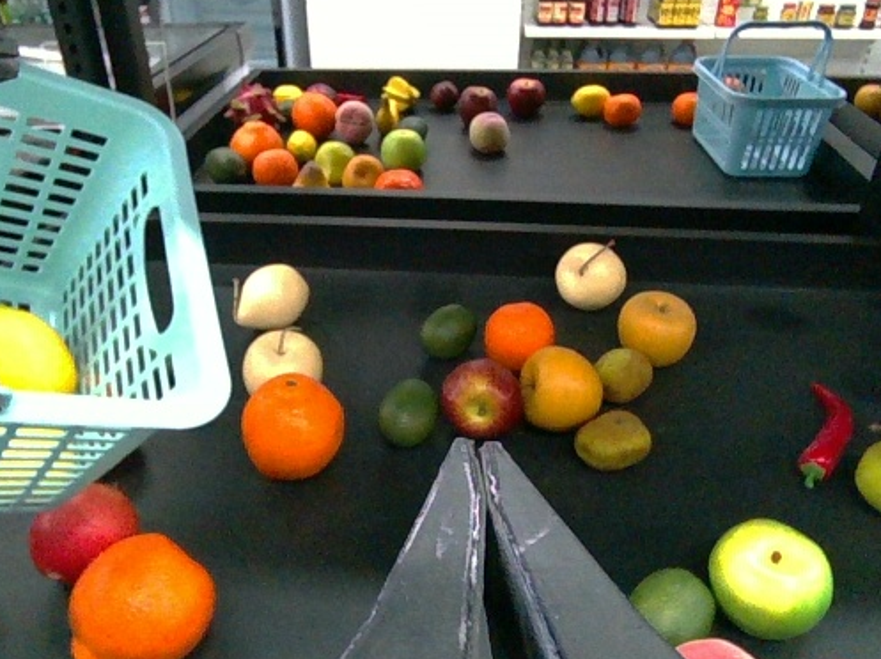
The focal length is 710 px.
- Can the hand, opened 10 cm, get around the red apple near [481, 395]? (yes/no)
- Yes
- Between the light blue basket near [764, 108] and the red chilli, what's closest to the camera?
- The red chilli
